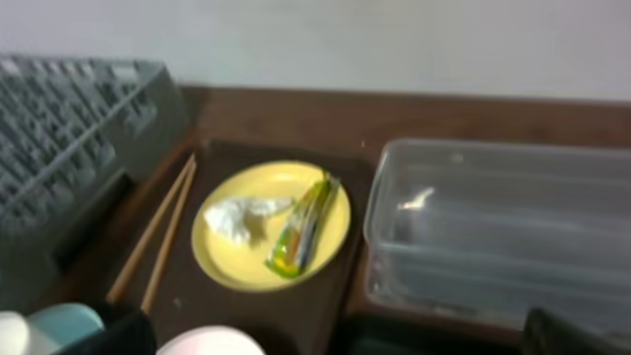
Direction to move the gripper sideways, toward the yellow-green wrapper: left.
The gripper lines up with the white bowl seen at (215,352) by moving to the left.
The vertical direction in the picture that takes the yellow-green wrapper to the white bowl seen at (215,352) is down.
